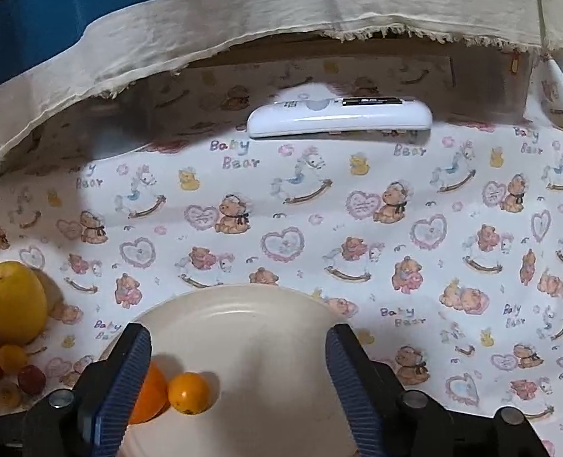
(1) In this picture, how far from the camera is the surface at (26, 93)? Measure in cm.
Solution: It's roughly 18.9 centimetres from the lens.
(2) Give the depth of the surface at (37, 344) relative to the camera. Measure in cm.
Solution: It's 26.7 centimetres away.
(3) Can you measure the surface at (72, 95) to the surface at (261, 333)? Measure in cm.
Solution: Roughly 23.7 centimetres.
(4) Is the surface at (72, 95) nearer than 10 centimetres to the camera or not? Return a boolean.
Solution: False
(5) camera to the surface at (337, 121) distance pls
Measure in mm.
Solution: Estimated at 240 millimetres.
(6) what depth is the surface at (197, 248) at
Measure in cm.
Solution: Depth: 29.7 centimetres.
